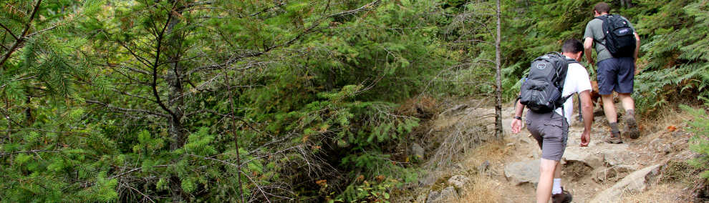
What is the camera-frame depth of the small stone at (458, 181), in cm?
557.4
